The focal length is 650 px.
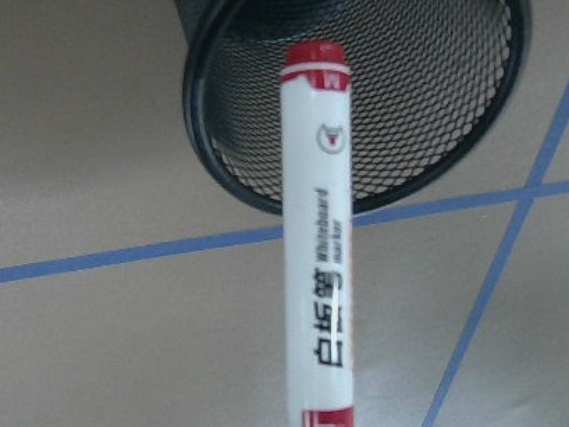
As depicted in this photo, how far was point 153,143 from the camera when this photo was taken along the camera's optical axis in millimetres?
298

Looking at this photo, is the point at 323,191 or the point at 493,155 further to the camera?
the point at 493,155

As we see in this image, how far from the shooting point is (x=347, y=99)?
13.3cm

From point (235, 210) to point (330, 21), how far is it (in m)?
0.115

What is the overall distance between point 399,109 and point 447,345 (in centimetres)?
31.3

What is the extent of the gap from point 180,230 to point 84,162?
0.066 metres

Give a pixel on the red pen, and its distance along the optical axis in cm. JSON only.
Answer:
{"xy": [320, 302], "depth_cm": 13.1}

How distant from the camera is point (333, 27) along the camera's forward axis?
0.859ft

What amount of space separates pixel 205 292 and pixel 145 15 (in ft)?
0.581

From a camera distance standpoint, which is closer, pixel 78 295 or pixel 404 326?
pixel 78 295

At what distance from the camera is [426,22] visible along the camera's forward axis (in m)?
0.218

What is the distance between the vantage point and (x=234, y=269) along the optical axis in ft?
1.220

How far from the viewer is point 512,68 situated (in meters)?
0.182

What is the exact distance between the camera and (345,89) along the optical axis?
0.132 metres

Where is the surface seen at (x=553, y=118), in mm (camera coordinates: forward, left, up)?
(345, -141, 50)

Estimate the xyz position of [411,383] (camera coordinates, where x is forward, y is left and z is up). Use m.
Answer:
(0.522, -0.103, -0.139)

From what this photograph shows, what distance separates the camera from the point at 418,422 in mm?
579

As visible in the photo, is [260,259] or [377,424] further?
[377,424]

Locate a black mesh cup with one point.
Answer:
[386,78]
